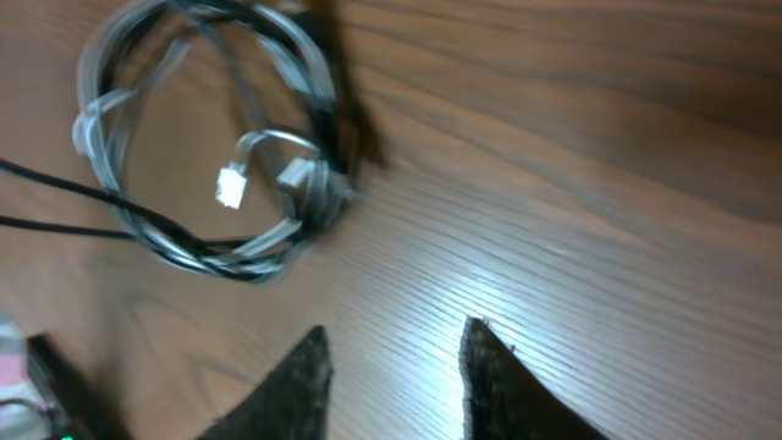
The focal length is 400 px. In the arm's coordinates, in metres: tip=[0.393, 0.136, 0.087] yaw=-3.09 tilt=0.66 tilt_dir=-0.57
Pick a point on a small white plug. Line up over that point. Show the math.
Small white plug: pixel (232, 182)
Spot straight below the gripper: (504, 285)
Gap right in the picture ≈ -0.188 m
Gap up in the picture ≈ 0.048 m
Picture right, in the arm's axes = (cos(yaw), sin(yaw)) = (cos(-3.09), sin(-3.09)) = (-0.999, -0.052)
Picture up, in the arm's axes = (-sin(yaw), cos(yaw)) = (0.052, -0.999)
Move = gap right * picture right + gap up * picture up = -0.188 * (-0.999, -0.052) + 0.048 * (0.052, -0.999) = (0.190, -0.038) m
Target = tip + move = (0.393, 0.136) + (0.190, -0.038) = (0.583, 0.098) m
Length of the move = sqrt(0.190^2 + (-0.038)^2) = 0.194 m
Lined up to begin with (within 0.02 m)? 0.194 >= 0.02, so no
